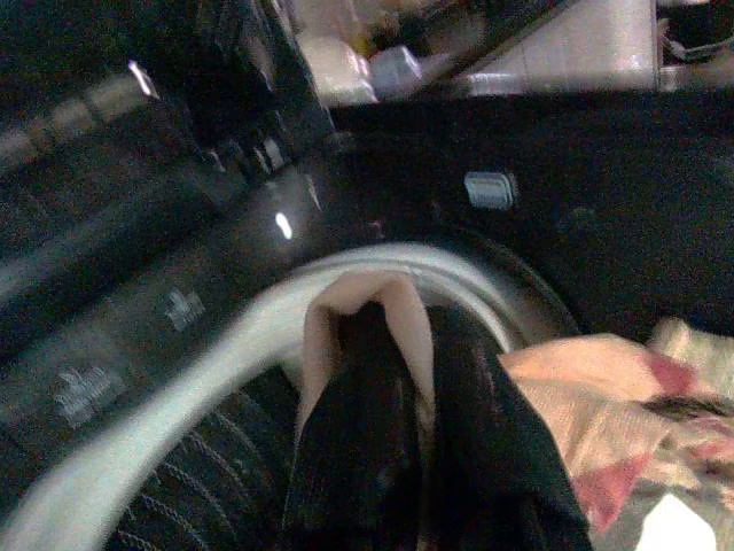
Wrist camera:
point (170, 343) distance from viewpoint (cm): 36.5
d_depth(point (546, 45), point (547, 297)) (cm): 54.1
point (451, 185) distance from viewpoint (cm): 40.5
